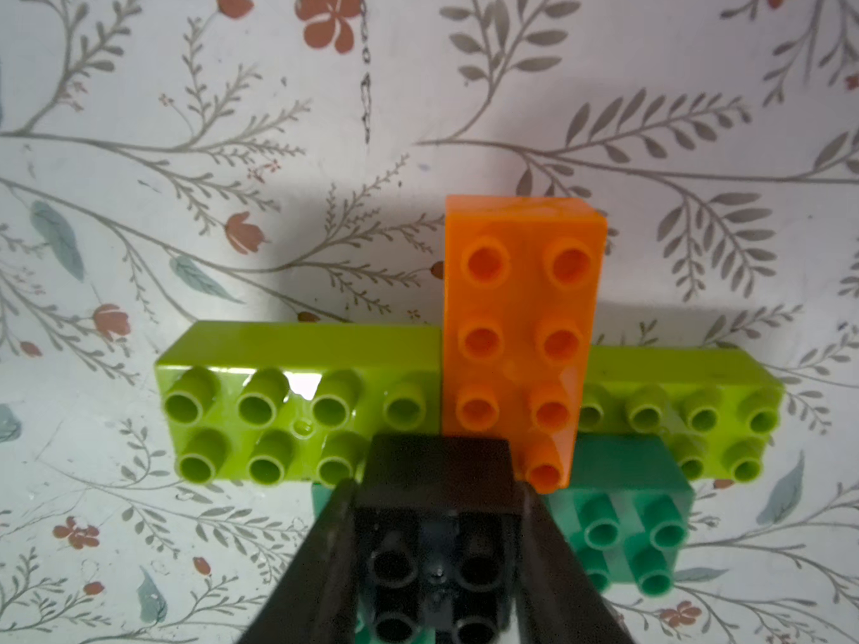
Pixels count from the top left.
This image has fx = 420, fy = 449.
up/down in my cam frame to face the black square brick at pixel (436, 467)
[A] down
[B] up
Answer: [B]
